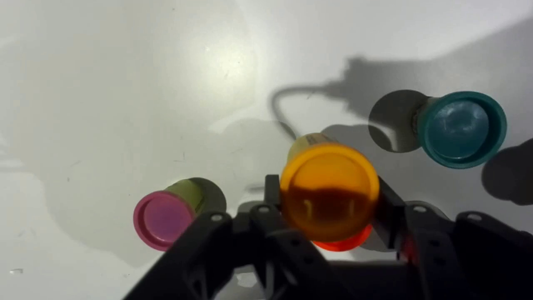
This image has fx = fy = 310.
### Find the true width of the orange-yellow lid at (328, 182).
0.047 metres

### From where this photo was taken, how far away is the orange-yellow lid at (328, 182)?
0.150 metres

